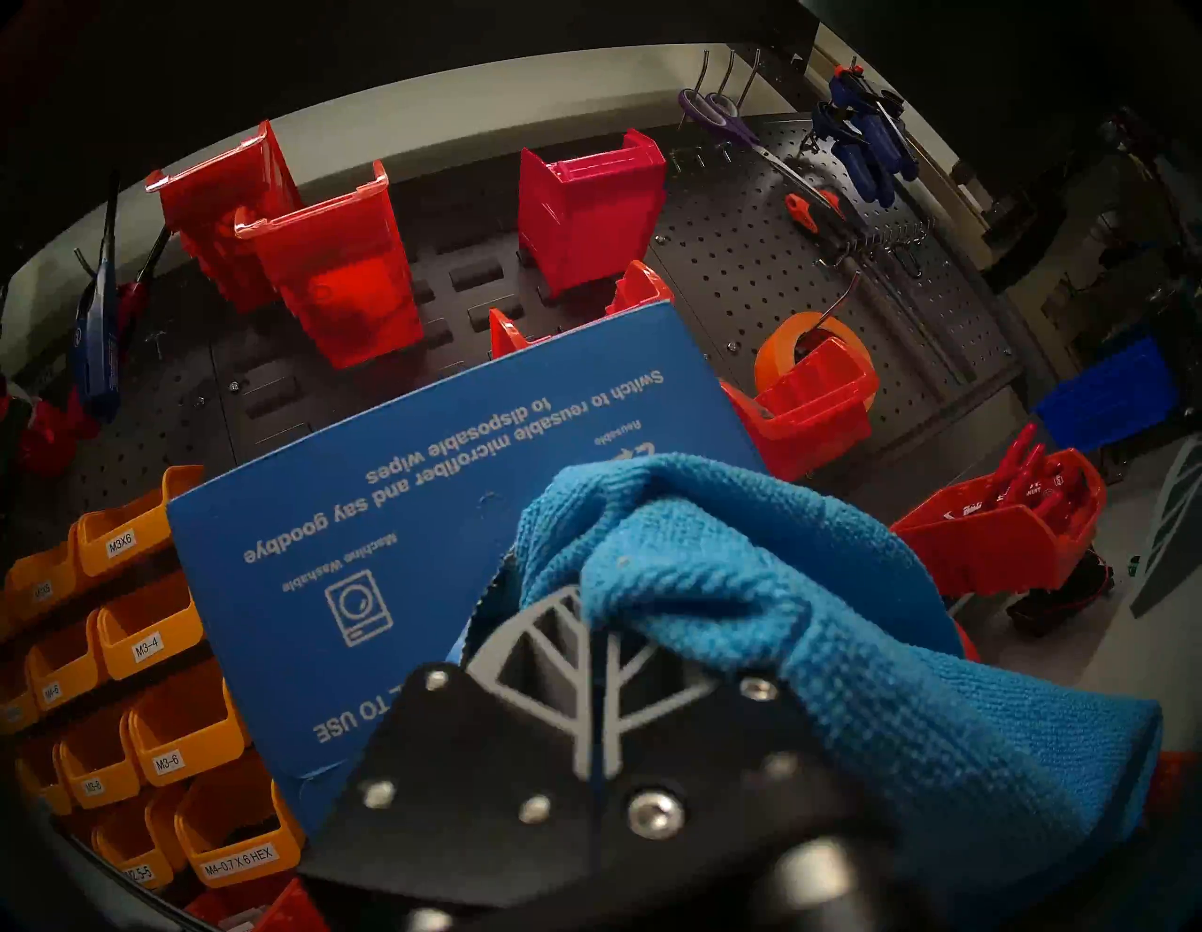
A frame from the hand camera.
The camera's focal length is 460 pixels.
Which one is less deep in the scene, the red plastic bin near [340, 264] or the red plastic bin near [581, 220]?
the red plastic bin near [340, 264]
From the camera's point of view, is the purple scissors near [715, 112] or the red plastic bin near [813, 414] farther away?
the purple scissors
